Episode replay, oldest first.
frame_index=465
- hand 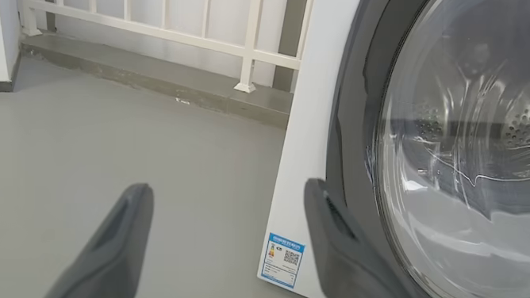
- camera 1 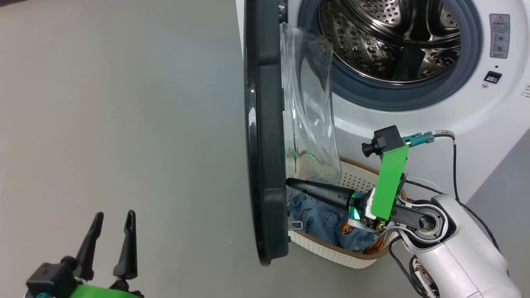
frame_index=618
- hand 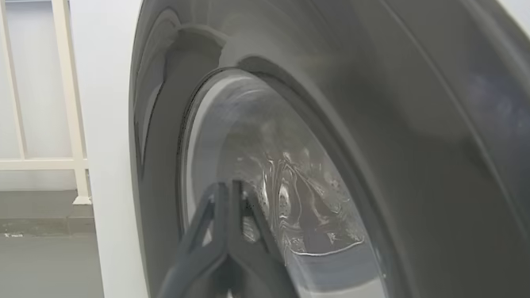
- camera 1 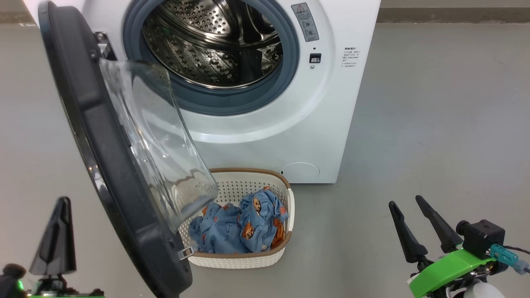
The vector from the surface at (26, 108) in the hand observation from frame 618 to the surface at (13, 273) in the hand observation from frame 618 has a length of 490 mm.
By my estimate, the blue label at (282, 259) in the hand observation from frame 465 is 689 mm from the camera.
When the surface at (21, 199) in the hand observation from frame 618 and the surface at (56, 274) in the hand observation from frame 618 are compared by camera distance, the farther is the surface at (21, 199) in the hand observation from frame 618.
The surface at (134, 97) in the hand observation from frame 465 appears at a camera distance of 1391 mm.
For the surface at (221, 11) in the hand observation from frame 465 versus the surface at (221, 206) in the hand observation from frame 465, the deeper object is the surface at (221, 11) in the hand observation from frame 465.
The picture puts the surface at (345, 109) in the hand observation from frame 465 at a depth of 518 mm.
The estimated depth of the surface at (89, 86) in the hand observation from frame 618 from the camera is 416 mm.
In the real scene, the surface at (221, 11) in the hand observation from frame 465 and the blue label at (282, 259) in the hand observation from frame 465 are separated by 958 mm, point to point.
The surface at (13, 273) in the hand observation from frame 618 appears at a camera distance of 1018 mm.
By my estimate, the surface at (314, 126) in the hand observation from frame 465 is 567 mm from the camera.
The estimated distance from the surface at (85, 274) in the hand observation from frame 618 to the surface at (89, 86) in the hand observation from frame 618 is 775 mm.
